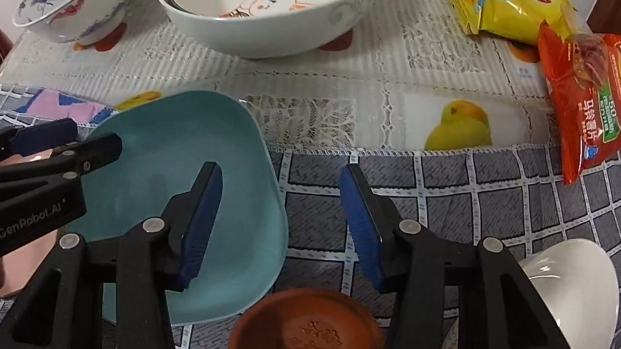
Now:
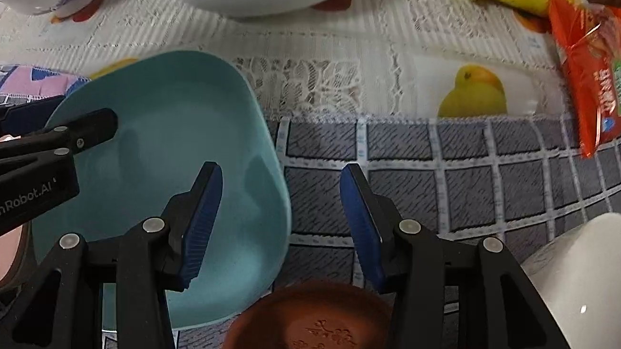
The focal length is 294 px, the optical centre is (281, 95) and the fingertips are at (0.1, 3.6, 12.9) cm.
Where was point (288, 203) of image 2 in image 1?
[287, 221]
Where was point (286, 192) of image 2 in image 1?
[285, 212]
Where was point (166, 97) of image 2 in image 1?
[186, 129]
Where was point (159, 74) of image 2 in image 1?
[177, 109]
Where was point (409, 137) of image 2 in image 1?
[395, 168]
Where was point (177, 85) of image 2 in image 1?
[196, 120]
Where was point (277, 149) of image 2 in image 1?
[280, 176]
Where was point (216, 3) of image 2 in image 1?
[228, 47]
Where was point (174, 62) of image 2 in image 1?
[190, 100]
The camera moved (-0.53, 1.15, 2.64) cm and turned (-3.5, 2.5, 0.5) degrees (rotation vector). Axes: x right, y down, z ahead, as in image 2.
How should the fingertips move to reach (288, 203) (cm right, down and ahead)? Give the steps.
Match in image 1: (287, 221)
Lens distortion: too large to triangulate
Estimated depth: about 10.7 cm
Right of the camera: about 0.3 cm
Down from the camera: about 4.1 cm
Offset = (right, down, depth) - fingertips = (0.3, 4.1, 10.7) - (0.1, 3.6, 12.9) = (0.2, 0.5, -2.2) cm
Is that point where the fingertips would close? yes
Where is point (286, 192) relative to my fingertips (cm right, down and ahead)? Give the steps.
Match in image 1: (285, 212)
Lens distortion: small
With the camera's turn undone = (285, 212) rotated by (3.5, -2.5, -0.5) degrees = (273, 192)
Disparity in x = 273 - 286 = -13 px
Pixels from centre = 273 - 281 = -8 px
Depth = (focal length * move right - pixels from centre * move ahead) / disparity = (294 * (-0.53) - (-8) * 2.64) / (-13) = (-155.82 - (-21.12)) / (-13) = -134.7 / (-13) = 10.4 cm
Right of the camera: about 0.2 cm
Down from the camera: about 3.6 cm
Offset = (right, down, depth) - fingertips = (0.2, 3.6, 10.4) - (0.1, 3.6, 12.9) = (0.1, 0.0, -2.5) cm
Is that point where the fingertips would close? yes
